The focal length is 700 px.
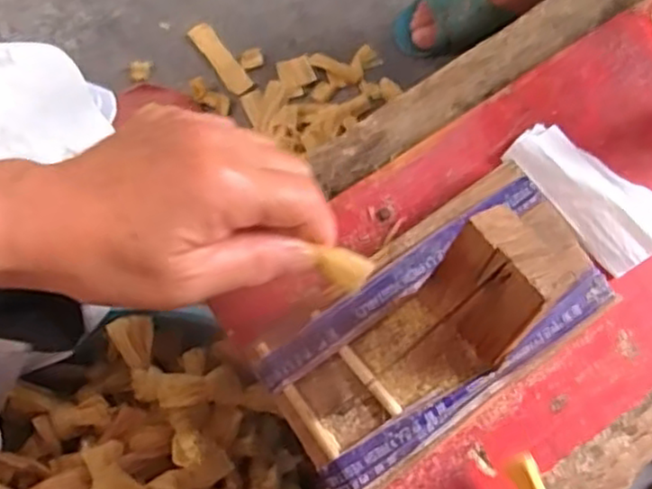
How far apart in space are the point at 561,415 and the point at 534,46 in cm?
20.5

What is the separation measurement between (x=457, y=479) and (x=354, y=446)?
56 millimetres

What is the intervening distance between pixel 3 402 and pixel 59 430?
0.124 ft

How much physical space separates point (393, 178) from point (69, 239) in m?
0.16

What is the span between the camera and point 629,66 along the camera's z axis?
1.251 ft

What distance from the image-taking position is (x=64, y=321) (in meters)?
0.32

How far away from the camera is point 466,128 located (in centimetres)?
36.8

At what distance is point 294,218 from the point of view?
28.7 centimetres

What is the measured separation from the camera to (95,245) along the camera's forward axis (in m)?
0.26

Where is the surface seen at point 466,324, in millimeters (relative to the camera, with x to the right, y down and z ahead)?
(62, 35, 303)

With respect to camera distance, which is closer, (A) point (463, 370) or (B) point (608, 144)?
(A) point (463, 370)

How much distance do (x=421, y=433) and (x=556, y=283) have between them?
0.09 metres

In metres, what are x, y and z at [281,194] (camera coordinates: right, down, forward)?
(-0.018, -0.020, 0.282)

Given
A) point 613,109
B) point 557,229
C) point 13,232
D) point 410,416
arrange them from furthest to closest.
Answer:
point 613,109, point 557,229, point 410,416, point 13,232

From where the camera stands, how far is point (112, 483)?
0.38 meters

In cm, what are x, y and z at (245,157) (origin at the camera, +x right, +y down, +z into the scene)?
(-3.2, -3.4, 28.2)

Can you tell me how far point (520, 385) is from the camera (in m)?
0.33

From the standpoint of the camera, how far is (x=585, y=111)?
373mm

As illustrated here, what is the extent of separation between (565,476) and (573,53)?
0.22m

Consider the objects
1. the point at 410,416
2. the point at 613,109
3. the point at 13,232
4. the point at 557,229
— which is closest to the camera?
the point at 13,232

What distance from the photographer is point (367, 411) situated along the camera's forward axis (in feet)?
1.01

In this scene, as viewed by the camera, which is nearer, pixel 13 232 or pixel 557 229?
pixel 13 232

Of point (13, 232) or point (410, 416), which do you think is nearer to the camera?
point (13, 232)
